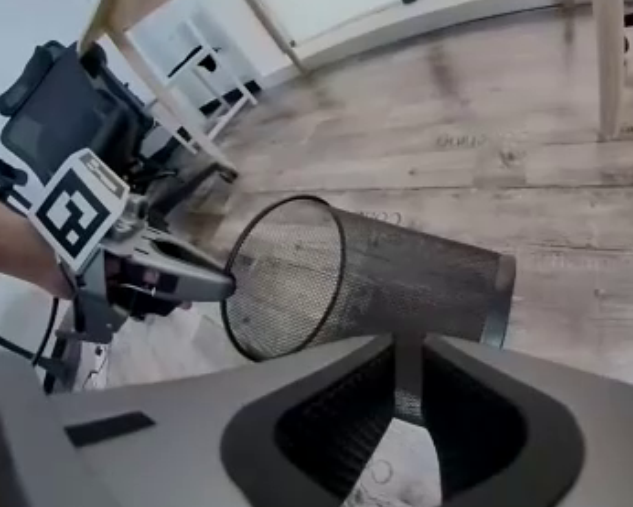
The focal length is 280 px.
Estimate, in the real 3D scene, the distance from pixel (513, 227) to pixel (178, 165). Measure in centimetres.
198.3 cm
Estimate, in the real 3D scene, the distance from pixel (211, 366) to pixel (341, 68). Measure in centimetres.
119.8 cm
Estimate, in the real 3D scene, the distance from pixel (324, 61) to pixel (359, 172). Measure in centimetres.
93.8 cm
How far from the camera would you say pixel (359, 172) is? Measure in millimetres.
646 mm from the camera.
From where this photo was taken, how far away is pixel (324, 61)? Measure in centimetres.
120.2 cm or so.
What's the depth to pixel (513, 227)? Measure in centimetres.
Somewhere near 35.4 cm.
